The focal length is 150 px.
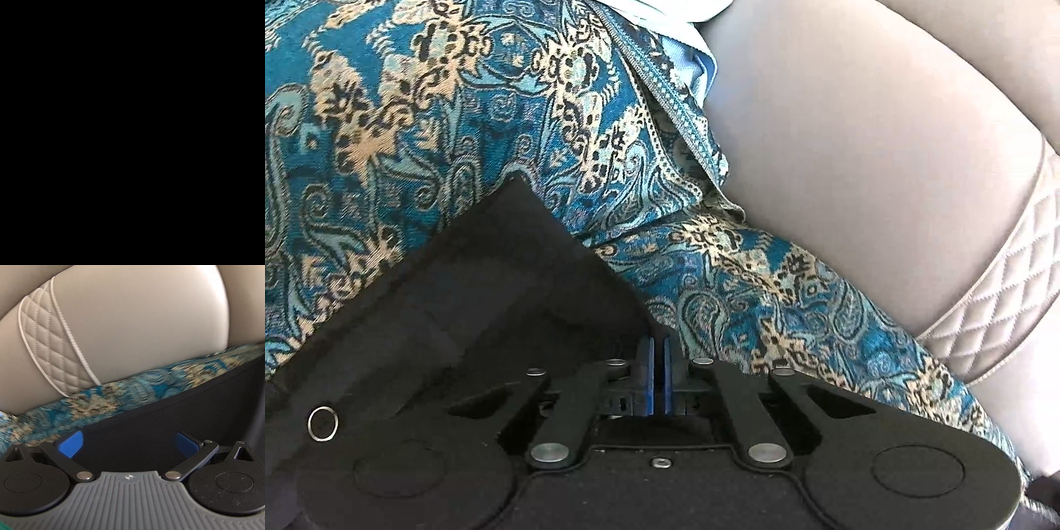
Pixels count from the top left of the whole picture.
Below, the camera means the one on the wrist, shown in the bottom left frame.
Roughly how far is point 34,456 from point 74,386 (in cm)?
22.5

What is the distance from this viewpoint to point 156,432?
20.1 centimetres

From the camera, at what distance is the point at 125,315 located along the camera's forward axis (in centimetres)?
20.6

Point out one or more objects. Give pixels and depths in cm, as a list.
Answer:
- pants (110,397): 26.7 cm

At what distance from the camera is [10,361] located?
0.769ft

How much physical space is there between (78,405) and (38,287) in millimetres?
244

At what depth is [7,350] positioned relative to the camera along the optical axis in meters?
0.220

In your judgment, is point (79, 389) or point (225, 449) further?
point (79, 389)

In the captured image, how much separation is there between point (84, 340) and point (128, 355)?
7.9cm

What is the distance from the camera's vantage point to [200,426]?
18.4 centimetres

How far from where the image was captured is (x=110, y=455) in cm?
20.2

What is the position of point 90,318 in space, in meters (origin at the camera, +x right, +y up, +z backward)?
(-0.063, 0.120, -0.202)

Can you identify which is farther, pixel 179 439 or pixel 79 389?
pixel 79 389

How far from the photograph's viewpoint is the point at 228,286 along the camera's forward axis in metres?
0.181

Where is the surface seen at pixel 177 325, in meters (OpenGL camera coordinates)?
(0.074, 0.117, -0.223)

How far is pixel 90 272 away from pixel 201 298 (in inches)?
7.08

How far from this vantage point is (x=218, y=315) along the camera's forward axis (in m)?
0.213

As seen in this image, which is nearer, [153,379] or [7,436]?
[153,379]
